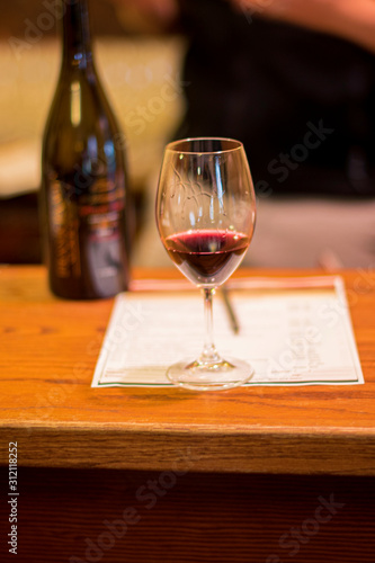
Q: What gripper opening do I need for the glass of red wine located at (206, 237)? Use cm.
A: 6.9
Q: Which is farther away in this picture, the black pen located at (230, 311) or the glass of red wine located at (206, 237)?
A: black pen
Q: how long the wine glass base located at (210, 374) is? Use cm.
A: 6.9
Q: Measure longest side of the glass of red wine located at (206, 237). Use cm.
A: 19.1
